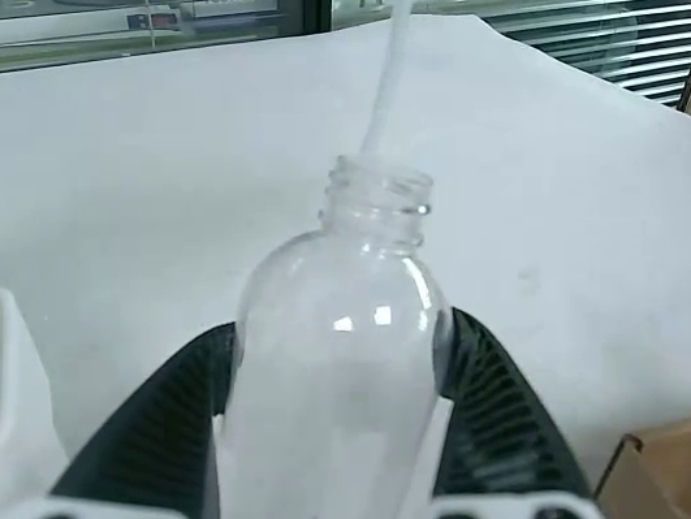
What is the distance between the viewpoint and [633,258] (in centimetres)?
34.3

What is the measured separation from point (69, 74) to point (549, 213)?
40.2 centimetres

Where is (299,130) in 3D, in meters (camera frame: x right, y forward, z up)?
(-0.034, 0.436, 0.096)

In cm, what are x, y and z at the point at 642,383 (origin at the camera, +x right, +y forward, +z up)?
(13.4, 26.8, -5.6)

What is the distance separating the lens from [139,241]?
1.044 ft

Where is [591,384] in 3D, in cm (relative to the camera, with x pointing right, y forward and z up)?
(11.1, 26.6, -5.6)

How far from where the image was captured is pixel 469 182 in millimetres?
399

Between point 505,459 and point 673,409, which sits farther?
point 673,409

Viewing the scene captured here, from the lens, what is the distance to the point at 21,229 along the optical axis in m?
0.319

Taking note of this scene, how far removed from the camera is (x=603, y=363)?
27.7cm

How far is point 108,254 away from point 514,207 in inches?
9.67

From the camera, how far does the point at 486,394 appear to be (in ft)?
0.348

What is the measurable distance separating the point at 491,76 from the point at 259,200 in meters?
0.295

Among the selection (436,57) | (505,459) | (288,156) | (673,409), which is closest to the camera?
(505,459)

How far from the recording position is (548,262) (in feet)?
1.105

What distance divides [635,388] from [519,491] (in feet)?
0.693

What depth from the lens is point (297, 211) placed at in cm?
35.4

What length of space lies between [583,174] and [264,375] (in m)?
0.358

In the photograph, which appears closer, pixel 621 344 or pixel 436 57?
pixel 621 344

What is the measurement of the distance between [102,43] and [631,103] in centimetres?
52.1

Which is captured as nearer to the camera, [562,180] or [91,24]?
[562,180]

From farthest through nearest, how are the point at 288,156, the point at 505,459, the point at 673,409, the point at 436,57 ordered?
1. the point at 436,57
2. the point at 288,156
3. the point at 673,409
4. the point at 505,459

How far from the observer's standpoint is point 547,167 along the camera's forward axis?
42.4 cm
